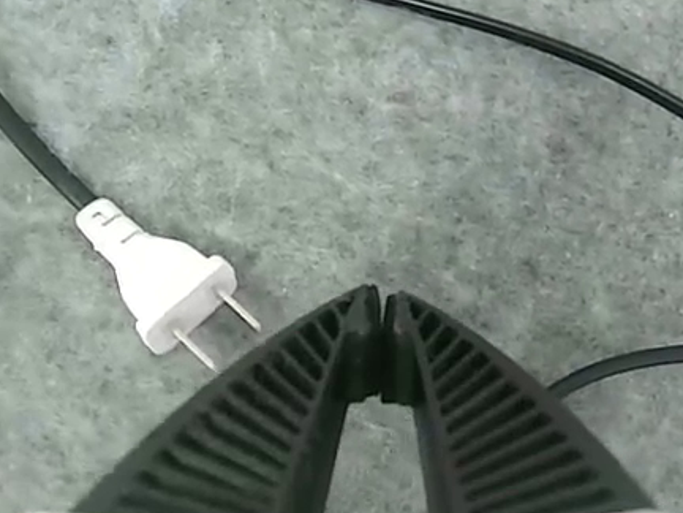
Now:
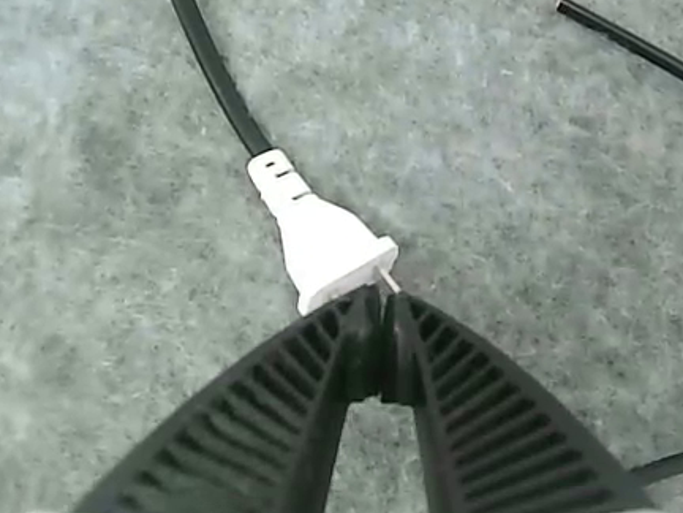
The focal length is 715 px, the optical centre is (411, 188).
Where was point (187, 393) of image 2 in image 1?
[63, 453]
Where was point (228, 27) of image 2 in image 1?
[32, 94]
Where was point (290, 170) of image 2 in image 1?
[117, 215]
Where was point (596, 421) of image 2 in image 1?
hidden
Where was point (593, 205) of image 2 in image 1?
[426, 173]
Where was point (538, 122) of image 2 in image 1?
[358, 108]
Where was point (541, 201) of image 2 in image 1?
[375, 182]
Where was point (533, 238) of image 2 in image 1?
[373, 219]
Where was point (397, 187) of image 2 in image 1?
[231, 205]
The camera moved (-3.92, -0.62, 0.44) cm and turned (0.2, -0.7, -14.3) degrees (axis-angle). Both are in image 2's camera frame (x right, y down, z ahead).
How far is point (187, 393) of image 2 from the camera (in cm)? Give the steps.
In image 1: (63, 453)
Lens distortion: small
Corrected for the turn = (63, 453) rotated by (-0.2, 0.7, 14.3) degrees = (19, 361)
Parallax in x = 19 - 187 = -168 px
Pixels from centre = 19 - 411 = -392 px
Depth = (focal length * move right - pixels from centre * move ahead) / parallax = (715 * (-3.92) - (-392) * 0.44) / (-168) = (-2802.8 - (-172.48)) / (-168) = -2630.32 / (-168) = 15.7 cm
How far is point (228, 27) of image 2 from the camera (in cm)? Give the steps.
In image 1: (32, 94)
Lens distortion: small
Corrected for the turn = (32, 94) rotated by (-0.2, 0.7, 14.3) degrees = (78, 8)
Parallax in x = 78 - 228 = -150 px
Pixels from centre = 78 - 411 = -333 px
Depth = (focal length * move right - pixels from centre * move ahead) / parallax = (715 * (-3.92) - (-333) * 0.44) / (-150) = (-2802.8 - (-146.52)) / (-150) = -2656.28 / (-150) = 17.7 cm
